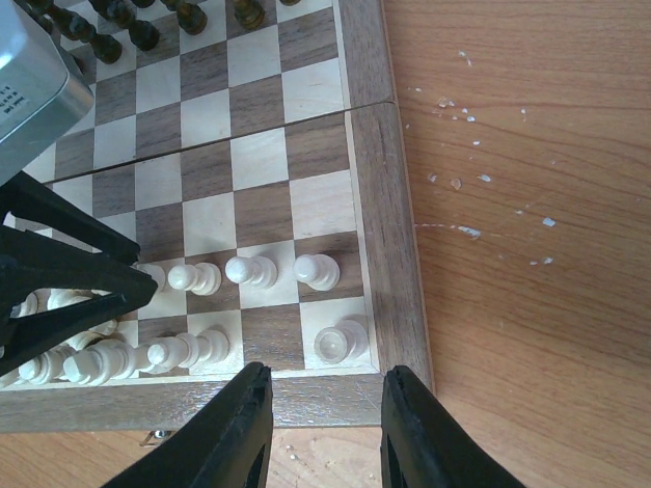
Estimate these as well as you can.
Tell me how far into the scene the spot at (355, 81) sits, measured from the camera. In mm, please.
195
How far away does the spot at (254, 407) sit from the point where this was shot? In mm, please.
77
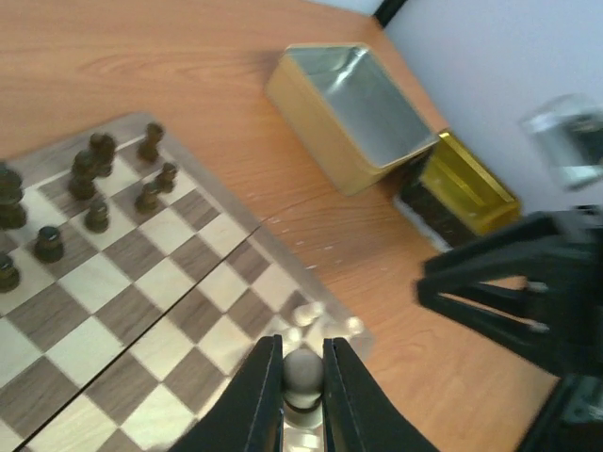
Tell me how far into the scene the spot at (89, 255) sits, measured from the camera. In mm, please.
236
How far away does the spot at (244, 46) sit from the point where this was shot? In mm, please.
479
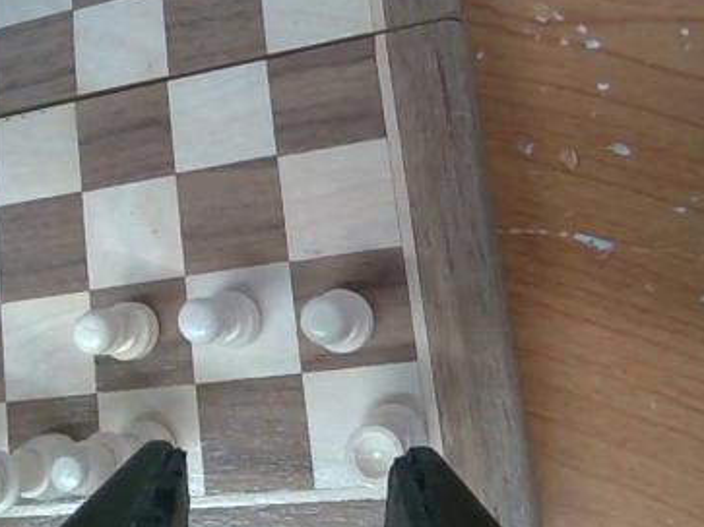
Tell me how far into the scene the spot at (561, 66) sits, measured from the camera. In mm, please.
220
How far away does the spot at (617, 231) sit from the point where this was shot? In mm, please.
214
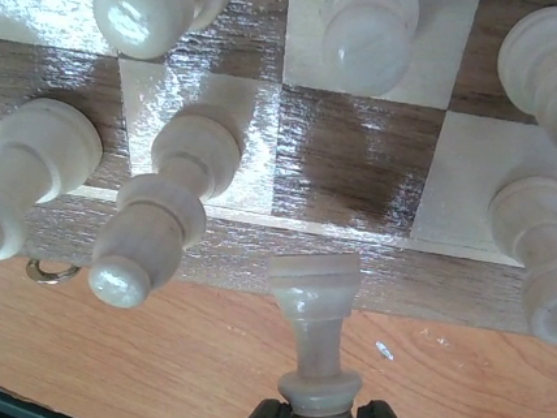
Tell me how far into the scene the spot at (532, 162) sits, measured from the camera. In mm, please.
95
How far away does the spot at (467, 5) sit from the point where this was shot? In mm, please.
82
